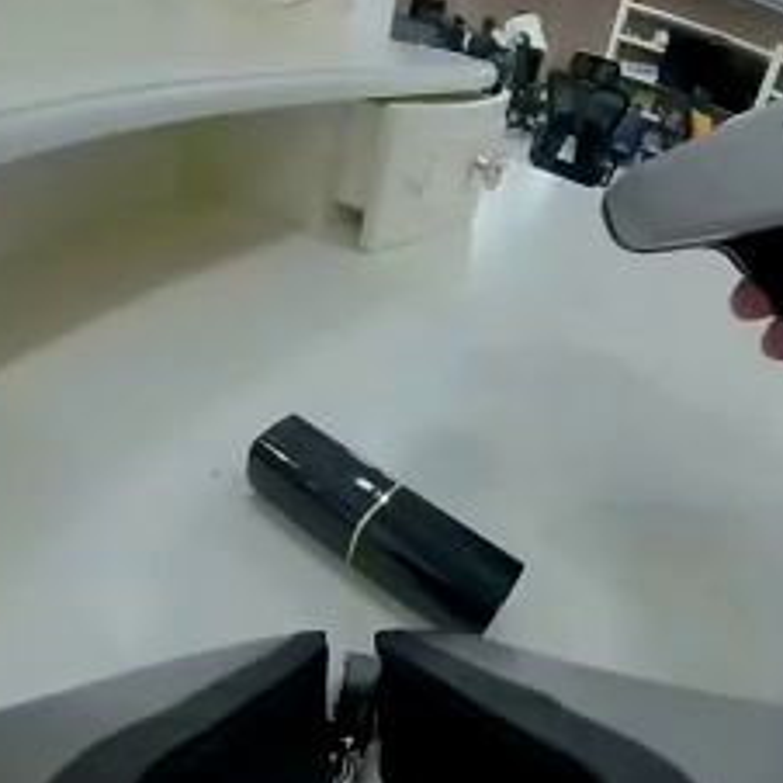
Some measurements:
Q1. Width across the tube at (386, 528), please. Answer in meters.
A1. The tube at (386, 528) is approximately 0.024 meters in width.

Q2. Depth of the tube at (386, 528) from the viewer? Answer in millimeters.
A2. The camera sees the tube at (386, 528) at a depth of 122 millimeters.

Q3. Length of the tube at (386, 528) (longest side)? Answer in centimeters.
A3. The actual length of the tube at (386, 528) is close to 7.3 centimeters.

